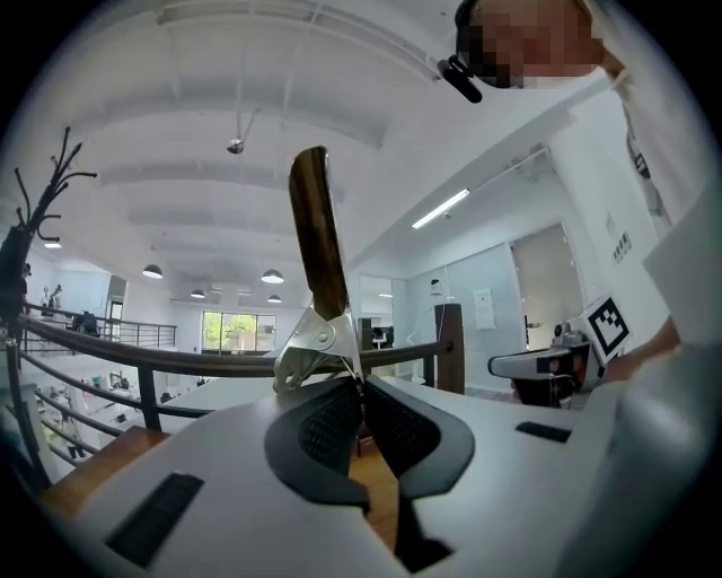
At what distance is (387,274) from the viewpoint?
4088 mm

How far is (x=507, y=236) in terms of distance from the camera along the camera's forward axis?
216.7 centimetres

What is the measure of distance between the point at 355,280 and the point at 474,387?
10.380 ft

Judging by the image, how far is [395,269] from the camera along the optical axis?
13.823ft

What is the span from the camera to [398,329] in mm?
3846

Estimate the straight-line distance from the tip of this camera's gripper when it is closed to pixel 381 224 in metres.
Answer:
1.96

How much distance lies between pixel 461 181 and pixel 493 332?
246.0 centimetres

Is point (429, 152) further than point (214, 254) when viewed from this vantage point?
No

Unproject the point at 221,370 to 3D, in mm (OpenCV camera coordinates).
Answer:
(-515, 292, 488)

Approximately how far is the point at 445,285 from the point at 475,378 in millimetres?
1904

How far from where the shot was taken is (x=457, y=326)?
43.80 inches

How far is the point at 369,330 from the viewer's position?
2307mm

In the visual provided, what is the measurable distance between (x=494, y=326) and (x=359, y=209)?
291.2 centimetres

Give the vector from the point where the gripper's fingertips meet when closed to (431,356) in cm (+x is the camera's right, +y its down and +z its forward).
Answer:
(42.9, 35.0, 87.3)

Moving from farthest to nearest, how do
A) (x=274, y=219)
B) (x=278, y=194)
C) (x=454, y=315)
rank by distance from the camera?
1. (x=274, y=219)
2. (x=278, y=194)
3. (x=454, y=315)

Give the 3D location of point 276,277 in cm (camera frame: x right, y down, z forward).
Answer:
(-192.8, -33.4, 362.7)

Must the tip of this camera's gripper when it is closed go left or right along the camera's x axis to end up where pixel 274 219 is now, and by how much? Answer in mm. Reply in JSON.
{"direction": "left", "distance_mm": 2057}

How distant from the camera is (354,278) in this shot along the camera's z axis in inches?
145.44

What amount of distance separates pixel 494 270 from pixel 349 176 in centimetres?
300.4

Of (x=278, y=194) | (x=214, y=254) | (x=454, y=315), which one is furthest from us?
(x=214, y=254)

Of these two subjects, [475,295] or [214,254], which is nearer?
[475,295]

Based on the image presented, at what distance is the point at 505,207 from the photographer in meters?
2.13

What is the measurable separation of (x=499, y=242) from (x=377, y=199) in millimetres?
2118

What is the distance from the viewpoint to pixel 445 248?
3252 millimetres

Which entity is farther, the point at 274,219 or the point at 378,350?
the point at 274,219

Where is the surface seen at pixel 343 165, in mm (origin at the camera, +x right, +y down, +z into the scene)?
(-303, -2117, 2449)

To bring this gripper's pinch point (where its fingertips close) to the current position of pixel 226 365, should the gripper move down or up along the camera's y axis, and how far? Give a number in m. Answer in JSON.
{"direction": "down", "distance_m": 0.217}
